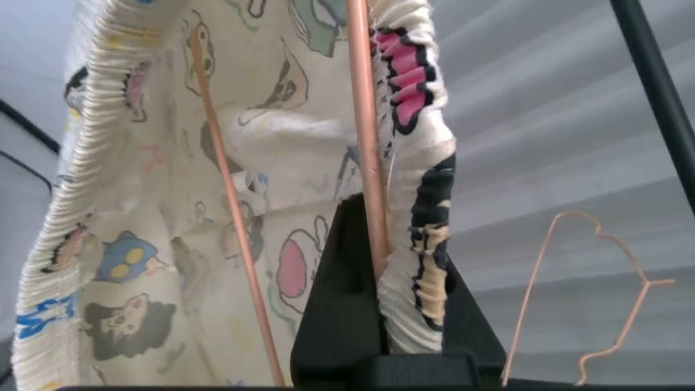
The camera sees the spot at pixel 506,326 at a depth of 1052 mm.
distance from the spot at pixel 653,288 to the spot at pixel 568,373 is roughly 318 mm
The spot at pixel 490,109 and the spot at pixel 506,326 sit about 676 mm from each other.
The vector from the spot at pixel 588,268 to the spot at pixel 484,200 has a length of 334 mm.
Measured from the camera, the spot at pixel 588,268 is 921 mm away.
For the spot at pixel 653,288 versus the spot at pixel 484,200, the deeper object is the spot at pixel 484,200.
